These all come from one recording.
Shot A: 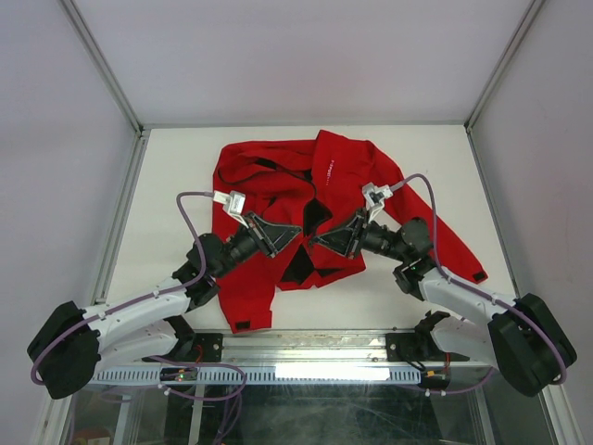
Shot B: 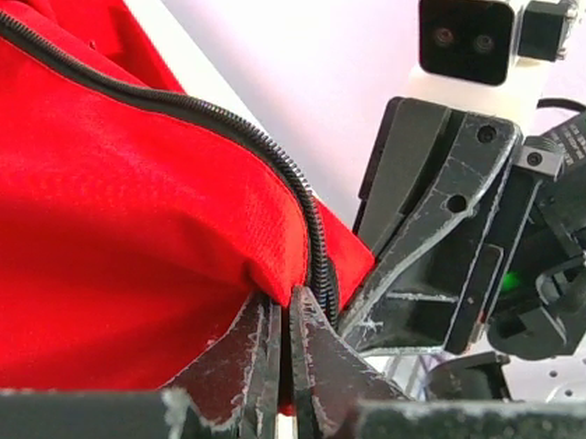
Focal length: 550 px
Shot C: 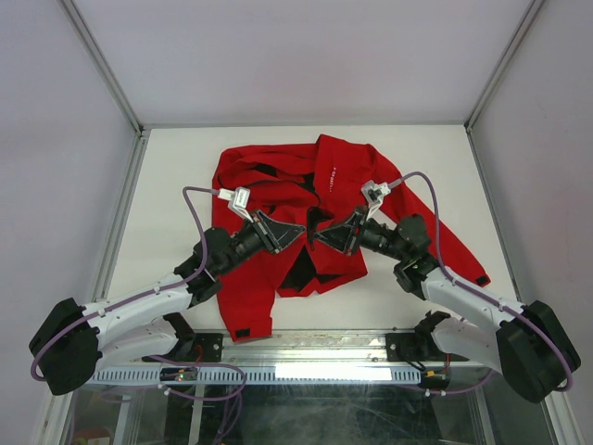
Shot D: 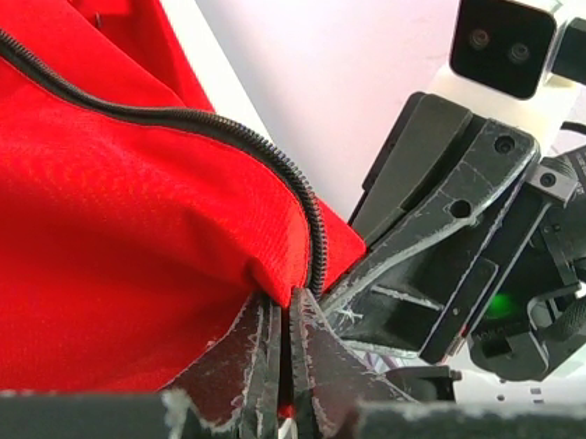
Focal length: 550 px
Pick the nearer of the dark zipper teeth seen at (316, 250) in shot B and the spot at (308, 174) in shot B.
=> the dark zipper teeth seen at (316, 250) in shot B
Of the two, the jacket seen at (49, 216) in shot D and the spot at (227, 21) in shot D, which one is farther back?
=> the spot at (227, 21) in shot D
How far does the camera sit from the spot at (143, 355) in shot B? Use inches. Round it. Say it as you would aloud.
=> six inches
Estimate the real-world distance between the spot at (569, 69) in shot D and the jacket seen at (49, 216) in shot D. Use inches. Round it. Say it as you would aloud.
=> eight inches
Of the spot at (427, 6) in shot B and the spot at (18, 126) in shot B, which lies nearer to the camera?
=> the spot at (18, 126) in shot B
